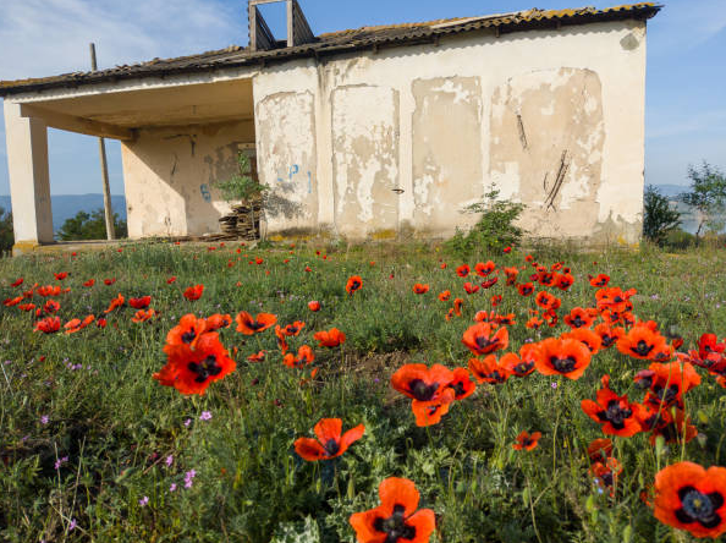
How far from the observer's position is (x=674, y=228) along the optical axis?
30.6 feet

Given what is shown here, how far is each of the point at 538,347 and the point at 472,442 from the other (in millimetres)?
618

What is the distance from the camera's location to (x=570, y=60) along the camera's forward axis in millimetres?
7339

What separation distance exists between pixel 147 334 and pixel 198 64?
312 inches

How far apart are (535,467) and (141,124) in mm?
15127

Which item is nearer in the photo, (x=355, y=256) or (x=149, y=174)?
(x=355, y=256)

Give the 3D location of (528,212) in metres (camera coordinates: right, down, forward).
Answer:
(3.11, -1.11, 7.77)

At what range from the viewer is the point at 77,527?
49.3 inches

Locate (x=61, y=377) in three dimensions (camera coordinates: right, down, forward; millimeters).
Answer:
(-1593, 558, 2166)

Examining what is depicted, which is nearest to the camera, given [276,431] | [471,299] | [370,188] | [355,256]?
[276,431]

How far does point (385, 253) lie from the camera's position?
7.21 meters

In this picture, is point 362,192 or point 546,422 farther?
point 362,192

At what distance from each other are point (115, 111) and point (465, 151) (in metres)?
9.73

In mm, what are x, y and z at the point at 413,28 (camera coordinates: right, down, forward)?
(1158, -5552, 9394)

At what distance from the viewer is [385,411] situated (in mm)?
1825

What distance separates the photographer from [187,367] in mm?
1094

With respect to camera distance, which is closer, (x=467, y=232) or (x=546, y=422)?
(x=546, y=422)

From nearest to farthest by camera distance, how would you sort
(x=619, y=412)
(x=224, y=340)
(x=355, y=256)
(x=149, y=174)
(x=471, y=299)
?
(x=619, y=412) < (x=224, y=340) < (x=471, y=299) < (x=355, y=256) < (x=149, y=174)

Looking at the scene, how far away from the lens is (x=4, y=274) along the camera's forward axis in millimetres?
5107

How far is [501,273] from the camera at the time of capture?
4570mm

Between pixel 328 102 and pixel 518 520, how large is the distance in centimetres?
854

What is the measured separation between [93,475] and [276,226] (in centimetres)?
770

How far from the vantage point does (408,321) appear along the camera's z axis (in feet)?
9.43
